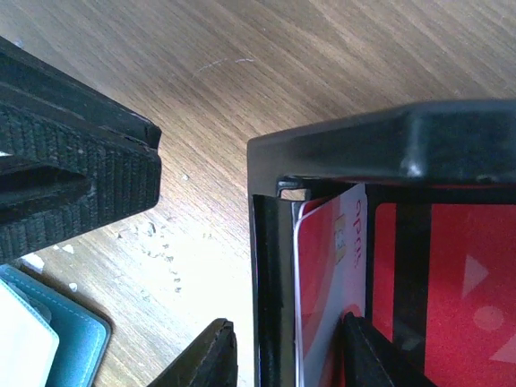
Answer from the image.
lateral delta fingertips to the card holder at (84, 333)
Looks like 3.6 in to the left.
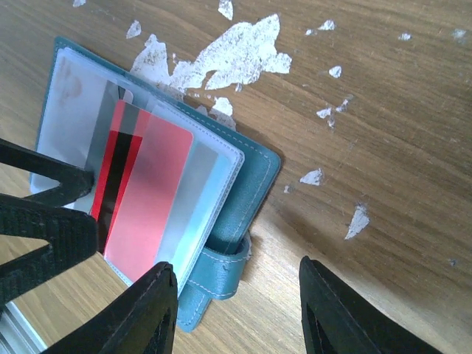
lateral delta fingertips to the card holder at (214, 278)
Looks like 0.4 in to the left.
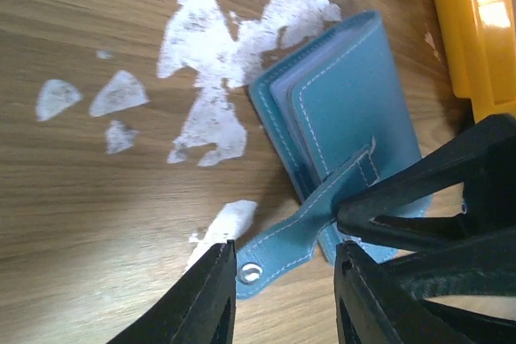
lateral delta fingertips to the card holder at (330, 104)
Looks like 0.7 in to the right.
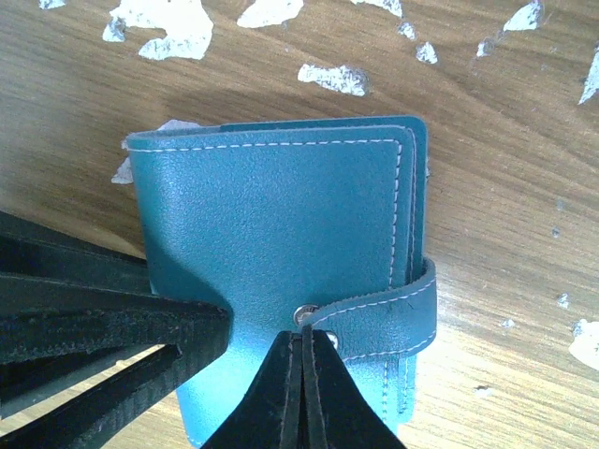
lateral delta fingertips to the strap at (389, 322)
Looks like 0.9 in to the right.
